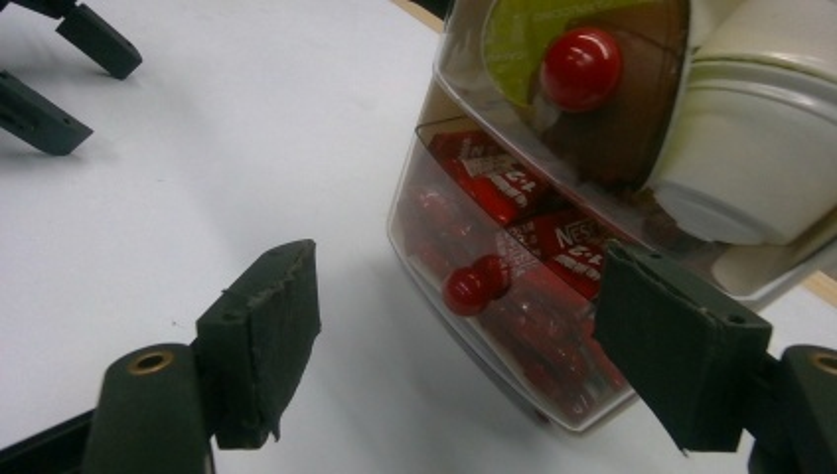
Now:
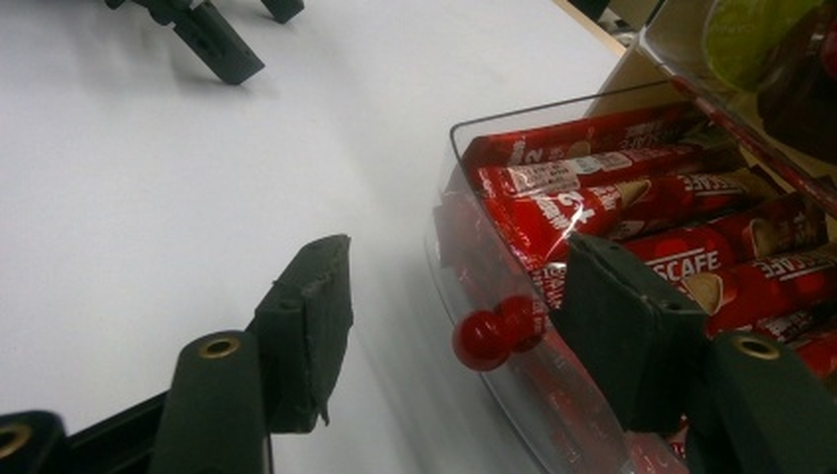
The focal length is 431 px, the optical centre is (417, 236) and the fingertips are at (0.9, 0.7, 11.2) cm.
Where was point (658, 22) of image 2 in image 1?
[449, 56]
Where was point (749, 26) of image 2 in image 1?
[518, 54]
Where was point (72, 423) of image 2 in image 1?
out of view
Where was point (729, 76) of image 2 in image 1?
[519, 96]
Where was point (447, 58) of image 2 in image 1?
[310, 93]
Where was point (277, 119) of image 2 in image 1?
[119, 184]
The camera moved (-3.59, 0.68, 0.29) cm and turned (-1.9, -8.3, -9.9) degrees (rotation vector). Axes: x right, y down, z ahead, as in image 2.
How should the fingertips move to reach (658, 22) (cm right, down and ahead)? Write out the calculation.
Match in image 1: (449, 56)
Lens distortion: small
Without the rotation = (449, 56) rotated by (1.9, 8.3, 9.9) degrees = (547, 48)
Parallax in x = 547 - 658 = -111 px
Pixels from centre = 547 - 417 = 130 px
Depth = (focal length · move right - pixels from centre · move ahead) / parallax = (431 · (-3.59) - 130 · 0.29) / (-111) = (-1547.29 - 37.7) / (-111) = -1584.99 / (-111) = 14.3 cm
Right of the camera = (x - centre x) · depth / focal length = (658 - 417) · 14.3 / 431 = 8.0 cm
Down from the camera = (y - centre y) · depth / focal length = (22 - 236) · 14.3 / 431 = -7.1 cm
From the fingertips = (right, down, depth) - fingertips = (8.0, -7.1, 14.3) - (0.9, 0.7, 11.2) = (7.1, -7.8, 3.1) cm
Between the fingers? no
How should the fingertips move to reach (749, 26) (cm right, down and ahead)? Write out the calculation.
Match in image 1: (518, 54)
Lens distortion: small
Without the rotation = (518, 54) rotated by (1.9, 8.3, 9.9) degrees = (622, 54)
Parallax in x = 622 - 749 = -127 px
Pixels from centre = 622 - 417 = 205 px
Depth = (focal length · move right - pixels from centre · move ahead) / parallax = (431 · (-3.59) - 205 · 0.29) / (-127) = (-1547.29 - 59.45) / (-127) = -1606.74 / (-127) = 12.7 cm
Right of the camera ≈ 9.9 cm
Down from the camera ≈ -6.3 cm
From the fingertips = (right, down, depth) - fingertips = (9.9, -6.3, 12.7) - (0.9, 0.7, 11.2) = (9.0, -7.0, 1.5) cm
Between the fingers? no
